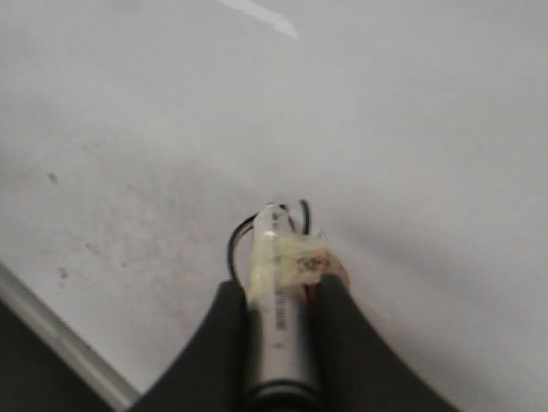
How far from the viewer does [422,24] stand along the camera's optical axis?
0.591 feet

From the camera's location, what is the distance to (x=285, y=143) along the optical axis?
0.713 feet

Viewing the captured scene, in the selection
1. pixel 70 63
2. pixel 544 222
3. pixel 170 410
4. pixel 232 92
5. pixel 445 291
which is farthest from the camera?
pixel 70 63

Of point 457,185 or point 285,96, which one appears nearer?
point 457,185

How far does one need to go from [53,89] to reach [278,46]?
0.458 feet

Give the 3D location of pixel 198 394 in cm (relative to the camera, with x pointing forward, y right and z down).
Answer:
(7.3, -1.0, 2.6)

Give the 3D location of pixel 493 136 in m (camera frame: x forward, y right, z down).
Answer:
(0.178, 0.075, -0.024)

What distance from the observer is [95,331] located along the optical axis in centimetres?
30.4

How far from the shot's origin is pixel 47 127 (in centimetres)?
28.8

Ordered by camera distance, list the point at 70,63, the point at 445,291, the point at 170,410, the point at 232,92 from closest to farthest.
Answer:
the point at 170,410, the point at 445,291, the point at 232,92, the point at 70,63

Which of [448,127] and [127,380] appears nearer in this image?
[448,127]

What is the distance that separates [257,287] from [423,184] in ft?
0.343

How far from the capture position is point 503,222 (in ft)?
0.599

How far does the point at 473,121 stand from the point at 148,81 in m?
0.148

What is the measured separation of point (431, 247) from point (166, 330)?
0.147 metres

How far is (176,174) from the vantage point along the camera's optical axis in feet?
0.819

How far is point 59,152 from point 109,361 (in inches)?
4.75

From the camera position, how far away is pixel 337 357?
8.2 cm

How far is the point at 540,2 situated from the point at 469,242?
83 mm

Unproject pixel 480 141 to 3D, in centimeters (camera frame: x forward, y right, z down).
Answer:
(18.0, 7.1, -2.2)

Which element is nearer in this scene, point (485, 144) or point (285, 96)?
point (485, 144)

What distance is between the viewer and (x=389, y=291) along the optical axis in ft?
0.690

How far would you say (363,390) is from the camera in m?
0.072
